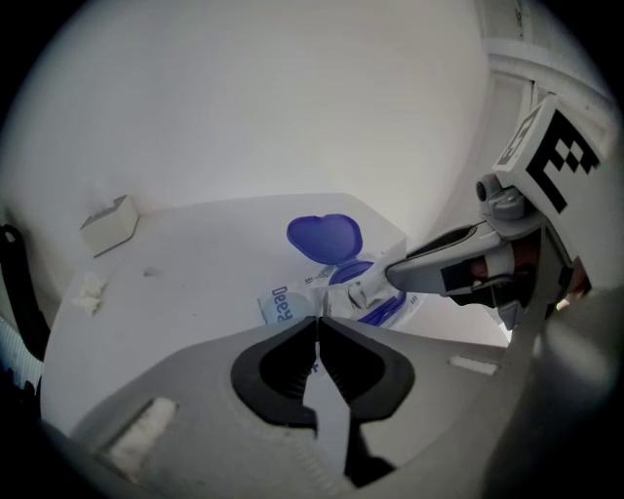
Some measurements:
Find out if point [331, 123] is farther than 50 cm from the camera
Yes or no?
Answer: No.
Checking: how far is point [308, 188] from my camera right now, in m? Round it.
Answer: 0.43
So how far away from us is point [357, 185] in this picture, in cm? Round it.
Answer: 50
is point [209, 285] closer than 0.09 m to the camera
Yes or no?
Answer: No.
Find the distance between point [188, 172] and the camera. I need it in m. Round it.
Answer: 0.26
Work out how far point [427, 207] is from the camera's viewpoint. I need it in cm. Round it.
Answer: 82
